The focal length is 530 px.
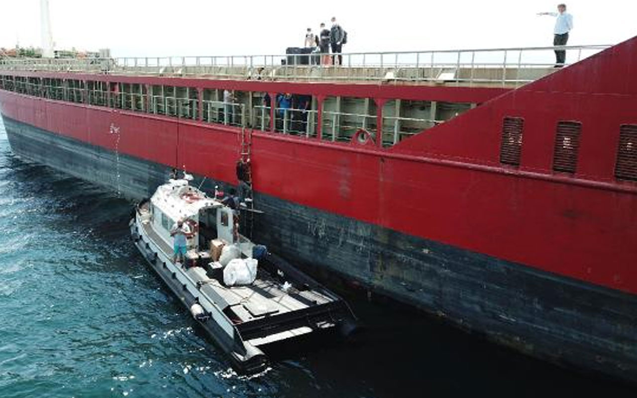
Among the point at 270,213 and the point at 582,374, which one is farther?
the point at 270,213

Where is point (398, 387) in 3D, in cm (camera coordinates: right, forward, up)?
(188, 1241, -442)

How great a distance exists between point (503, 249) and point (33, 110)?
36.9 m

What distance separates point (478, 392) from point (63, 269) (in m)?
14.7

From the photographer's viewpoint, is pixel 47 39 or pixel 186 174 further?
pixel 47 39

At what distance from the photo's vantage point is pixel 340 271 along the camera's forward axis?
55.0 ft

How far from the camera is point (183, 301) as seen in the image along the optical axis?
50.7 feet

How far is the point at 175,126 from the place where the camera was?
24531 millimetres

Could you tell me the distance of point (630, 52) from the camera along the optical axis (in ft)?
33.7

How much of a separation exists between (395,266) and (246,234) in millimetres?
7125

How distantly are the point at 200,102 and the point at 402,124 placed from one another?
34.9ft

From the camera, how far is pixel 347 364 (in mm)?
13164

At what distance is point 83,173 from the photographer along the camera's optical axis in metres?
33.0

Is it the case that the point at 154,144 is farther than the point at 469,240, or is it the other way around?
the point at 154,144

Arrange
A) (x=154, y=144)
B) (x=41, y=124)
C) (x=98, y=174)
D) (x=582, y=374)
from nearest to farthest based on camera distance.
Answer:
(x=582, y=374) → (x=154, y=144) → (x=98, y=174) → (x=41, y=124)

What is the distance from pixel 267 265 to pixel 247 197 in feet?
13.6

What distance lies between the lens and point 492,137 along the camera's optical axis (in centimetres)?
1255

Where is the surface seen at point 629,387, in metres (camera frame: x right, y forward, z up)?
(6.67, 11.36, -4.05)

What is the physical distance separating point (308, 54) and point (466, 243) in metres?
9.29

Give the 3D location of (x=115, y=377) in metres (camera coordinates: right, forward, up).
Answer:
(-4.87, 12.69, -4.29)

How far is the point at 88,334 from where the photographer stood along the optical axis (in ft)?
48.0

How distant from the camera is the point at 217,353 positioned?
1364 centimetres

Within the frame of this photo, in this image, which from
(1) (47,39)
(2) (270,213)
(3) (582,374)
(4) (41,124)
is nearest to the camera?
(3) (582,374)
